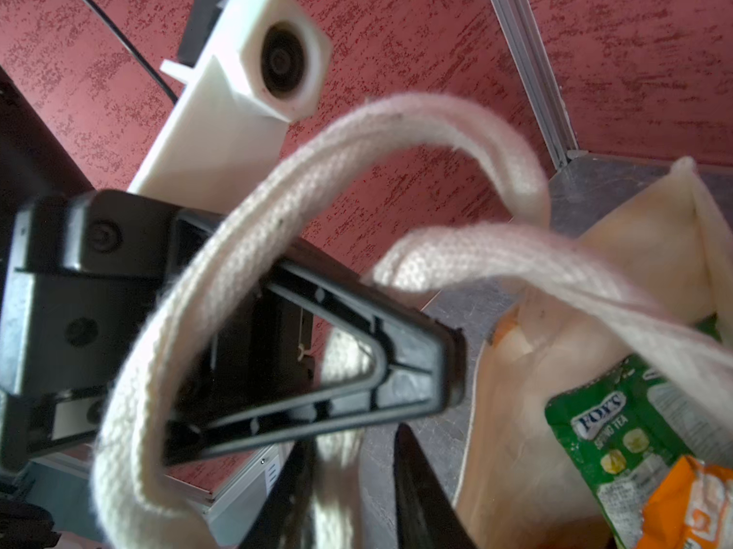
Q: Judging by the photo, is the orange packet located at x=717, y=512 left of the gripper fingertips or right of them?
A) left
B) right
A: B
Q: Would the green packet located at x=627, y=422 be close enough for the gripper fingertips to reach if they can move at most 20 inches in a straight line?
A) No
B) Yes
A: B
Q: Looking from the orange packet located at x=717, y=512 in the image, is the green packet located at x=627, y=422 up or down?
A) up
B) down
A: A
